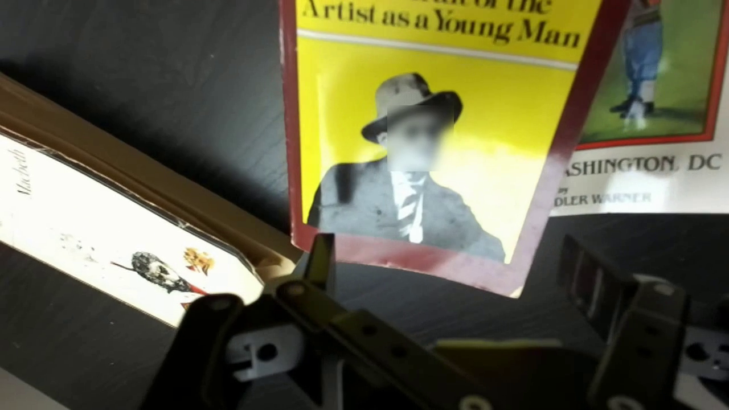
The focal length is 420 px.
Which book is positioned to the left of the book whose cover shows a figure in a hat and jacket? The Macbeth book
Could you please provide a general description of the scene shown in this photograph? Several books lie on a dark surface, including one with a yellow cover and a maroon border, a white one marked Macbeth, and a partly visible white one bearing the words "Washington, DC". The black jaws of a gripper extend into view along the lower edge of the photograph.
Tell me the distance from the viewpoint to the yellow-covered book at pixel column 438, row 154. Tell me briefly. 14.8 cm or so.
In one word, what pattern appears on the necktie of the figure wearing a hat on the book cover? Striped
